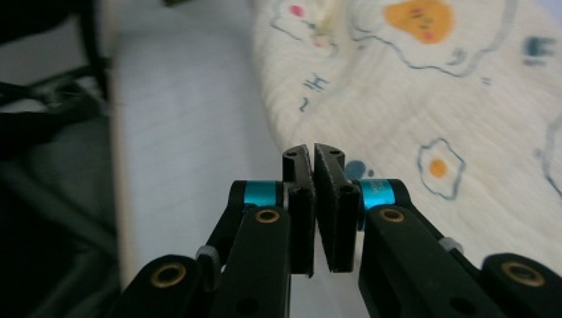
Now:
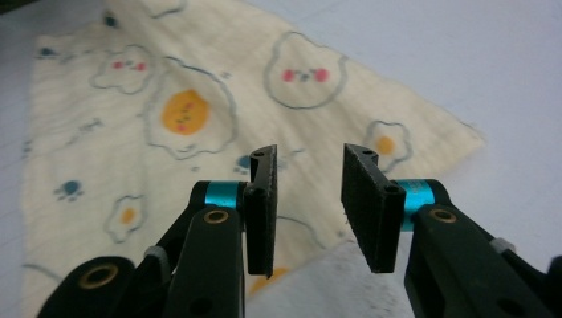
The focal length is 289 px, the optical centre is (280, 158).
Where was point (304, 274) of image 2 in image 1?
hidden
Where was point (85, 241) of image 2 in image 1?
hidden
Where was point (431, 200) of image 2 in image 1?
on the gripper
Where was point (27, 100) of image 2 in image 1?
[205, 77]
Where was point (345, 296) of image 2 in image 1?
out of view
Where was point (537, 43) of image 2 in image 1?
out of view
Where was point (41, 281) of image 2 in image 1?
hidden
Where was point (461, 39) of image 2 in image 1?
out of view
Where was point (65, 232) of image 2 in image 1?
hidden
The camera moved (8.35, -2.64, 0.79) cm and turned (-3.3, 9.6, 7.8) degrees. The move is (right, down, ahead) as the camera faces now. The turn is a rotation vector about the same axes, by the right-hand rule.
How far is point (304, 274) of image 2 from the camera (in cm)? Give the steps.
Same point in image 1: hidden, so can't triangulate
Depth ≈ 14.9 cm
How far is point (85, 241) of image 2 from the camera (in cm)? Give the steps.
Same point in image 1: hidden, so can't triangulate
Depth ≈ 16.7 cm
